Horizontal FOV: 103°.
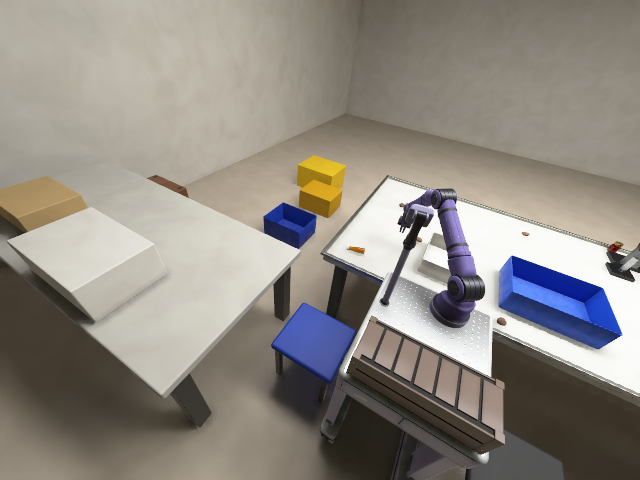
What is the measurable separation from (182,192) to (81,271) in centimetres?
192.0

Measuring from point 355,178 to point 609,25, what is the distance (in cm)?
534.8

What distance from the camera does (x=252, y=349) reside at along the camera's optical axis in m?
2.042

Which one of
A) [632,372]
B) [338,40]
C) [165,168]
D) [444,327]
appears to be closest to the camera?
[444,327]

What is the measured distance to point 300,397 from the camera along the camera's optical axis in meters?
1.814

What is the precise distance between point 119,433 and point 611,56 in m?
8.705

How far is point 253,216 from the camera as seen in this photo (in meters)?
3.382

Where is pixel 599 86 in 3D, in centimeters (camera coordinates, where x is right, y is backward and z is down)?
(549.2, -502.5, -301.6)

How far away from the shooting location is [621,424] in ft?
6.146

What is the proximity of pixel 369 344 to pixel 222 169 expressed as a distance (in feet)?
13.443

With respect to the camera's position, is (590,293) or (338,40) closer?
(590,293)

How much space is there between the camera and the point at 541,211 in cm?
420.9

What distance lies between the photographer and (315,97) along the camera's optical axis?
597.4cm

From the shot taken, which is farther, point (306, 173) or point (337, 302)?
point (306, 173)

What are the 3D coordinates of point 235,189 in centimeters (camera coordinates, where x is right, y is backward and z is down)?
(-127.3, -385.3, -76.1)

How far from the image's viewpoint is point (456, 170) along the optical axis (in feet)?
17.014

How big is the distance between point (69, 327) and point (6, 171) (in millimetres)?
1478

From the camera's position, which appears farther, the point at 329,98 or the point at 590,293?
the point at 329,98

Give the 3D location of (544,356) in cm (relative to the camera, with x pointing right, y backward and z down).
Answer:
(119.8, -136.5, 62.2)

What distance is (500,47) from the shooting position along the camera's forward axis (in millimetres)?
5404

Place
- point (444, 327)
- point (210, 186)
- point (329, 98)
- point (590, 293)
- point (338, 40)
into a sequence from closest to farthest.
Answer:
1. point (444, 327)
2. point (590, 293)
3. point (210, 186)
4. point (338, 40)
5. point (329, 98)

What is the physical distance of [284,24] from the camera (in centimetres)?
430.1

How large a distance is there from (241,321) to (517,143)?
7311 millimetres
